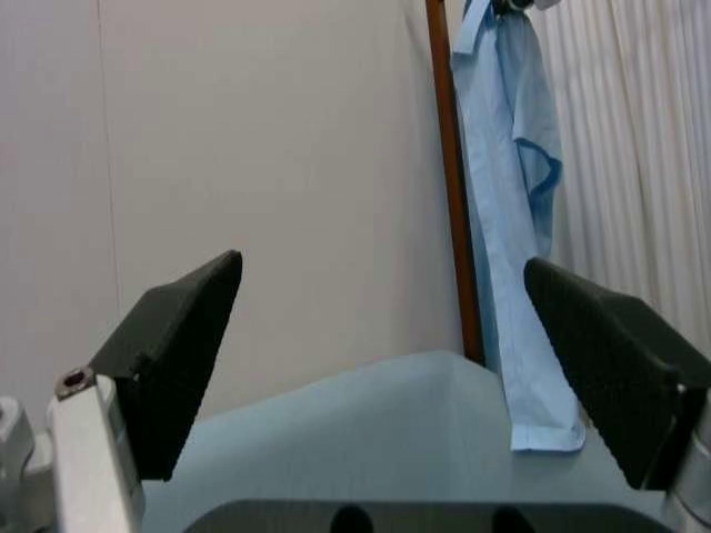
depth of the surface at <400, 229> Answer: 87.3 centimetres
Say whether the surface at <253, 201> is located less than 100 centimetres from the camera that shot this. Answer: Yes
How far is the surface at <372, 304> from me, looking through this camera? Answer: 80.2 centimetres
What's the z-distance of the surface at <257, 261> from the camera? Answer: 65.8 centimetres
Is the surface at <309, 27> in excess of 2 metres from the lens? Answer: No
